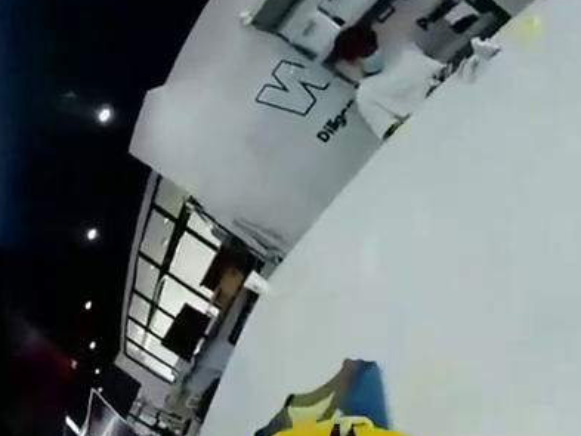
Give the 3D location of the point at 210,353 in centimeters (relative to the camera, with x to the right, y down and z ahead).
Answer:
(-73.0, 114.8, 249.3)

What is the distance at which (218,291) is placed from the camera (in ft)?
8.943

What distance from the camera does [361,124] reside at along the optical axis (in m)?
2.559

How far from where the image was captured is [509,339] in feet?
0.471

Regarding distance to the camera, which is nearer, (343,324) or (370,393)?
(370,393)

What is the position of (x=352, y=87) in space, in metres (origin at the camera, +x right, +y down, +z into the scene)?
(0.472, -1.106, 2.429)

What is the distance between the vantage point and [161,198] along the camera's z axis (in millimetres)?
4159

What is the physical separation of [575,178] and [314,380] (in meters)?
0.354

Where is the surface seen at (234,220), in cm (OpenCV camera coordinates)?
(-52.9, 1.7, 293.6)

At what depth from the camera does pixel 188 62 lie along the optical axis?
2.630 metres

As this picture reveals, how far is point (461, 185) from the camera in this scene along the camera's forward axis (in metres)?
0.325

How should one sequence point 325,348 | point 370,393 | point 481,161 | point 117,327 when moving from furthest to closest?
point 117,327, point 325,348, point 481,161, point 370,393

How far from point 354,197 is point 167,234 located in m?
4.093

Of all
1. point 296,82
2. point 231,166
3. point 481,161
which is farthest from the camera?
point 231,166

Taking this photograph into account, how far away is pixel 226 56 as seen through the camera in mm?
2548

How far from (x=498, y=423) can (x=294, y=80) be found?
2762 millimetres

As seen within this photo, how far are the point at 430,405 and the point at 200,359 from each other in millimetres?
2917

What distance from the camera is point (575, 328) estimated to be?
10.4cm

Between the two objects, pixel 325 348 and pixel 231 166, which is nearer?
pixel 325 348

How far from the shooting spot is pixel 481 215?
25.5cm

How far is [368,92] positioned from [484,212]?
135.5cm

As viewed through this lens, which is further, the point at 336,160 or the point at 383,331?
the point at 336,160

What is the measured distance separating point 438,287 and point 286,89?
2636mm
